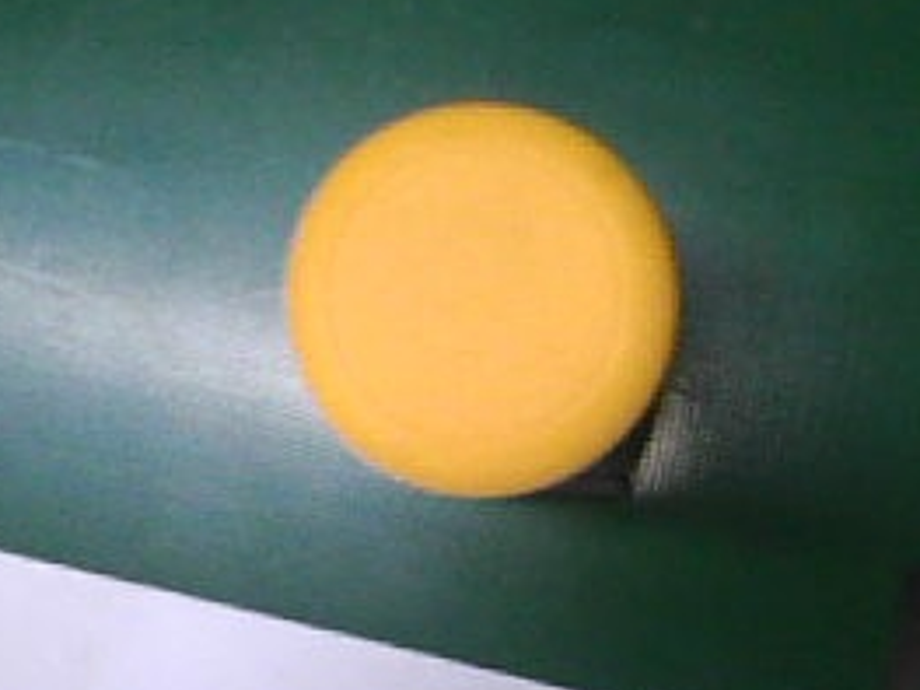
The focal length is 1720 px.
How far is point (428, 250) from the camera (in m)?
0.153
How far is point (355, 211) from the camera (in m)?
0.156
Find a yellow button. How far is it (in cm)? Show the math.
Location: (487, 292)
Edge pixels: (423, 112), (547, 484)
Size in the image = √((547 − 423)² + (484 − 112)²) = 392 px
Physical size ≈ 3.5 cm
Depth = focal length × physical size / size in the image = 1720 × 3.5 / 392 = 15.4 cm
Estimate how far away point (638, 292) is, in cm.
15.0
